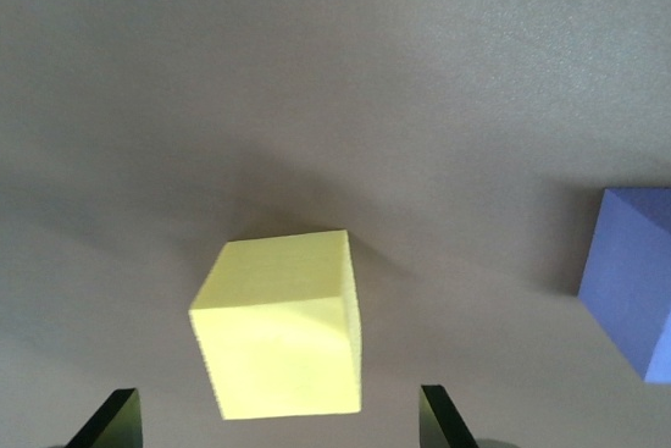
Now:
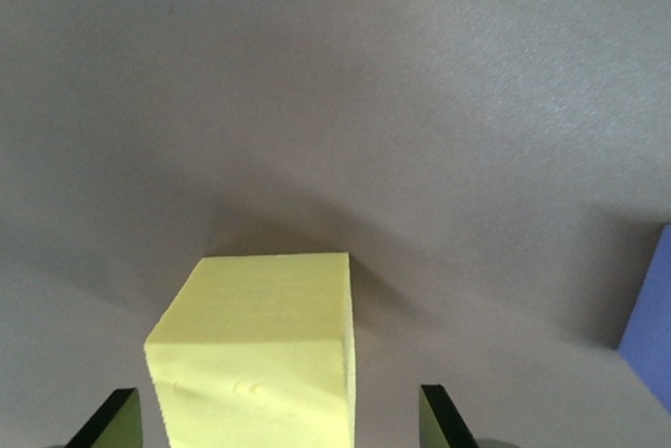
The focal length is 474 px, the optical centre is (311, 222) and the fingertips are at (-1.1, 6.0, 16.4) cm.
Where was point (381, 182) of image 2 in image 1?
[369, 168]
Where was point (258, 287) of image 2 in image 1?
[274, 262]
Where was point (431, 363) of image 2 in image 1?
[422, 316]
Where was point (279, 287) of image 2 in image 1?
[291, 260]
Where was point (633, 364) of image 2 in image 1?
[590, 307]
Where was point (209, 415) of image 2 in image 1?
[243, 363]
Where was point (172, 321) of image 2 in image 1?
[209, 292]
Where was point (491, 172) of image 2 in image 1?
[458, 155]
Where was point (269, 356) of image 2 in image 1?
[286, 313]
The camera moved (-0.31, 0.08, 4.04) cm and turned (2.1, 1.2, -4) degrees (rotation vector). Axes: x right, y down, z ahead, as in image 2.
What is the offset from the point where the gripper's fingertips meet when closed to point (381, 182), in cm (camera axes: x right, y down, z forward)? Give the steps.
In image 1: (369, 168)
Lens distortion: small
Corrected for the turn = (369, 168) rotated by (-2.1, -1.2, 4) degrees = (362, 189)
Parallax in x = 362 − 381 = -19 px
Pixels from centre = 362 − 311 = 51 px
Depth = (focal length × move right − pixels from centre × move ahead) ÷ parallax = (474 × (-0.31) − 51 × 4.04) ÷ (-19) = (-146.94 − 206.04) ÷ (-19) = -352.98 ÷ (-19) = 18.6 cm
Right of the camera = (x − centre x) × depth ÷ focal length = (381 − 311) × 18.6 ÷ 474 = 2.7 cm
Down from the camera = (y − centre y) × depth ÷ focal length = (182 − 222) × 18.6 ÷ 474 = -1.6 cm
From the fingertips = (right, down, depth) − fingertips = (2.7, -1.6, 18.6) − (-1.1, 6.0, 16.4) = (3.8, -7.6, 2.2) cm
Would closing now pinch that exact spot? no
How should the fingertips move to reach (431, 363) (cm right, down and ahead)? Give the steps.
In image 1: (422, 316)
Lens distortion: small
Corrected for the turn = (422, 316) rotated by (-2.1, -1.2, 4) degrees = (405, 341)
Parallax in x = 405 − 431 = -26 px
Pixels from centre = 405 − 311 = 94 px
Depth = (focal length × move right − pixels from centre × move ahead) ÷ parallax = (474 × (-0.31) − 94 × 4.04) ÷ (-26) = (-146.94 − 379.76) ÷ (-26) = -526.7 ÷ (-26) = 20.3 cm
Right of the camera = (x − centre x) × depth ÷ focal length = (431 − 311) × 20.3 ÷ 474 = 5.1 cm
Down from the camera = (y − centre y) × depth ÷ focal length = (363 − 222) × 20.3 ÷ 474 = 6.0 cm
From the fingertips = (right, down, depth) − fingertips = (5.1, 6.0, 20.3) − (-1.1, 6.0, 16.4) = (6.2, 0.0, 3.9) cm
Would closing now pinch that exact spot? no
